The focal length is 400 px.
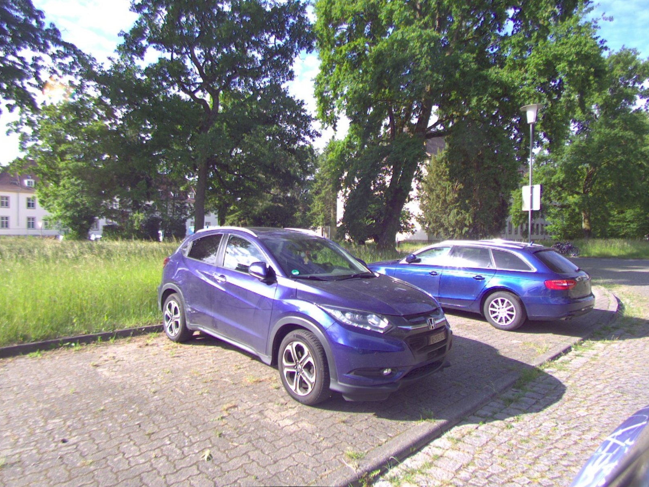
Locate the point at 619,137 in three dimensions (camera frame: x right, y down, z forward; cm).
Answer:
(3316, -1146, 4778)

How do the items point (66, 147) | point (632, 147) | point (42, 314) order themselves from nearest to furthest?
point (42, 314)
point (66, 147)
point (632, 147)

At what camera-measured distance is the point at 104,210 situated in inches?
1595

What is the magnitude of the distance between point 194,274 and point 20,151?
162ft

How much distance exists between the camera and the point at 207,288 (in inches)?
190

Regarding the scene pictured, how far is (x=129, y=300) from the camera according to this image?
6545 millimetres

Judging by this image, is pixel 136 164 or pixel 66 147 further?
pixel 66 147

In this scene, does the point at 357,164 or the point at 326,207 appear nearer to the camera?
the point at 357,164

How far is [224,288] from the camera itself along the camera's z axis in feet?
15.2

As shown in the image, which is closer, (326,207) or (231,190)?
(231,190)

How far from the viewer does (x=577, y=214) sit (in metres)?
53.1

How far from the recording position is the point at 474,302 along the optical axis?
24.4 feet

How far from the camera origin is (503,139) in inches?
865

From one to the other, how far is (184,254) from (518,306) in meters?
5.41

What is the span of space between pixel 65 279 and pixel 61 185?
4504 centimetres

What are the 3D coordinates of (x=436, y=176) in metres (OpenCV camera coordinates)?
(11.85, -6.90, 43.99)

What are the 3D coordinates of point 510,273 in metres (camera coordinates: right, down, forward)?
(3.09, 0.48, 7.01)

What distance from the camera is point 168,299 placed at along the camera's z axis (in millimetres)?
5600

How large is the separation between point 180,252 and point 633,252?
35720mm

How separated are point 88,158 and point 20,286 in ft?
139

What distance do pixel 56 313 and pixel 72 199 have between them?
132 ft

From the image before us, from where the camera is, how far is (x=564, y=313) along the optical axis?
21.5ft

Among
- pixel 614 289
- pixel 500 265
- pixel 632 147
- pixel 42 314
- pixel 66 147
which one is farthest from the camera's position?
pixel 632 147
